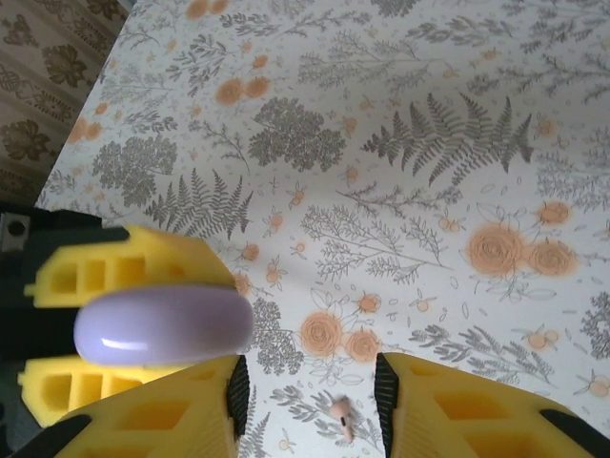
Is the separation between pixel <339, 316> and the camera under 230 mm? nope
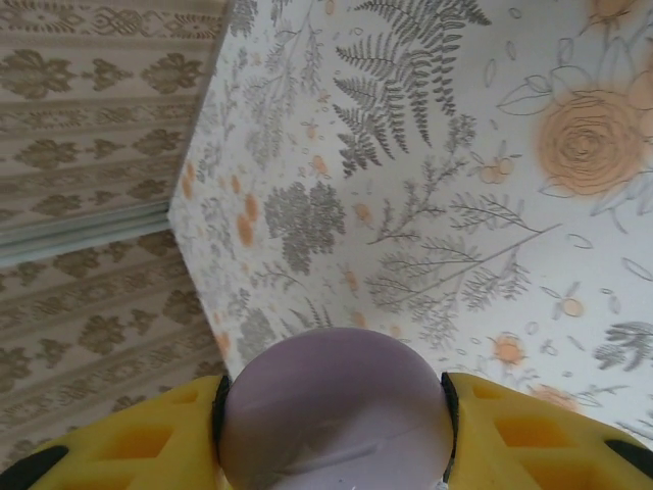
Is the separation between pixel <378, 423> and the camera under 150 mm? yep
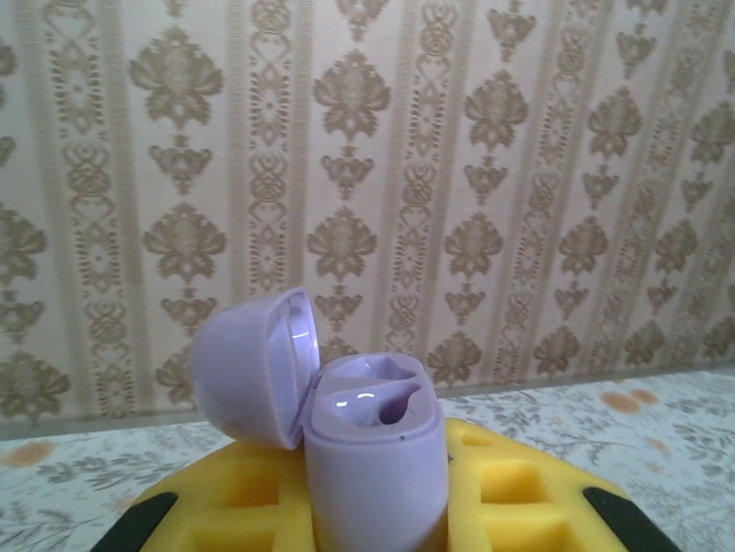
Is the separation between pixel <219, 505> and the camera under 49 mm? nope
